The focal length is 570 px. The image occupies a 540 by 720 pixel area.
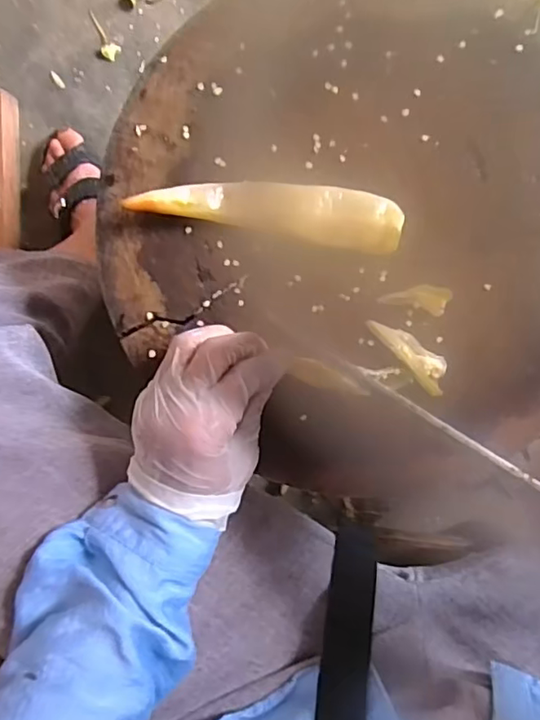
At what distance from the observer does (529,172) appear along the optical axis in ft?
1.20

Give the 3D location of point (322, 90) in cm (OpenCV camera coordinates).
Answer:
(3.5, -17.7, 36.8)

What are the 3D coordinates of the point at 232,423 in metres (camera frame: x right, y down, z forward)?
(-0.021, 0.036, 0.322)

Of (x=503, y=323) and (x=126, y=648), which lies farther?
(x=503, y=323)

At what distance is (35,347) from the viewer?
407mm

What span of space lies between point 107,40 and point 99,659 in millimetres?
755

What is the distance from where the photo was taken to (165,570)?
0.33m

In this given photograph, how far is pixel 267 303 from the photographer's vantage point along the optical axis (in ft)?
1.25

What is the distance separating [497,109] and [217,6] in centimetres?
19.7

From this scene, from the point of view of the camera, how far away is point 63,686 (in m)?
0.29

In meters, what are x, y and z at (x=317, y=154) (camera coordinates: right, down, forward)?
(0.032, -0.136, 0.372)

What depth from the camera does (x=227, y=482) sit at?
0.34m

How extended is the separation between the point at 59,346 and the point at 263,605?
278 mm

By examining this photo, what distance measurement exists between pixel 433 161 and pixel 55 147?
0.55 metres

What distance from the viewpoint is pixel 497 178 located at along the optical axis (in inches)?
14.54

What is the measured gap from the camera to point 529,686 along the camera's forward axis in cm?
35.5

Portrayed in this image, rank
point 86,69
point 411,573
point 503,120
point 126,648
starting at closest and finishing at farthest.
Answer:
point 126,648
point 503,120
point 411,573
point 86,69

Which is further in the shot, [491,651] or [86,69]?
[86,69]

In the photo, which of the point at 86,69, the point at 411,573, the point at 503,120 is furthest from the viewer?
the point at 86,69

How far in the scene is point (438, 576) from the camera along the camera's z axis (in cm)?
42.7

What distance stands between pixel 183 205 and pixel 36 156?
1.669 ft

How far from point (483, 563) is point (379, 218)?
0.26 meters

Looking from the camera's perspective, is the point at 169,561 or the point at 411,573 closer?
the point at 169,561
